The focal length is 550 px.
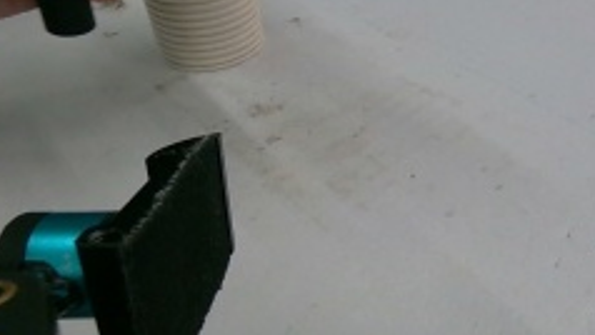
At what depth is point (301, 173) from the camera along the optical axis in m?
0.290

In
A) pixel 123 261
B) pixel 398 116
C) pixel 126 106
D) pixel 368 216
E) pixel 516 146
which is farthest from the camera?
pixel 126 106

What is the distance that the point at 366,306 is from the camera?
222 mm

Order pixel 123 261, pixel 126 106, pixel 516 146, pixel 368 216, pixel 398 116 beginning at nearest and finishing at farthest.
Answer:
pixel 123 261 < pixel 368 216 < pixel 516 146 < pixel 398 116 < pixel 126 106

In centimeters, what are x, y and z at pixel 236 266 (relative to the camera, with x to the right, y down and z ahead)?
(-2.7, 4.4, 24.7)

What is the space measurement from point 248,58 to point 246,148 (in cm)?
9.7

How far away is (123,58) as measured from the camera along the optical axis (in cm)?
40.0

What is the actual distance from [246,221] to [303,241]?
0.032 metres

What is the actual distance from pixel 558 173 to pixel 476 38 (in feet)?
0.481

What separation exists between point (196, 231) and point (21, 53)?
37.8 centimetres

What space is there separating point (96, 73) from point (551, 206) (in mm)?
301

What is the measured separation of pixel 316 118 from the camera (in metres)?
0.324

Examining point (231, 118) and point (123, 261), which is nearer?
point (123, 261)

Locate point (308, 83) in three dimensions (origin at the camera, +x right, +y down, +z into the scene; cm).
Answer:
(0.8, -5.3, 35.5)

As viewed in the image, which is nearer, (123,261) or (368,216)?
(123,261)

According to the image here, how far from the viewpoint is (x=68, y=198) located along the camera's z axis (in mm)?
294

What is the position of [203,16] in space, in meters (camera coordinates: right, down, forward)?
(-0.057, -0.094, 0.356)

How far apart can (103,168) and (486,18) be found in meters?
0.284

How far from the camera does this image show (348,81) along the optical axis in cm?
35.2

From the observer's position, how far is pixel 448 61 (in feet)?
1.181

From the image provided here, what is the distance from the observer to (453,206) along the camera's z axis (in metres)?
0.259

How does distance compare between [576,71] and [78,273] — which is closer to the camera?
[78,273]

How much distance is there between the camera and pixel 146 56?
401 mm
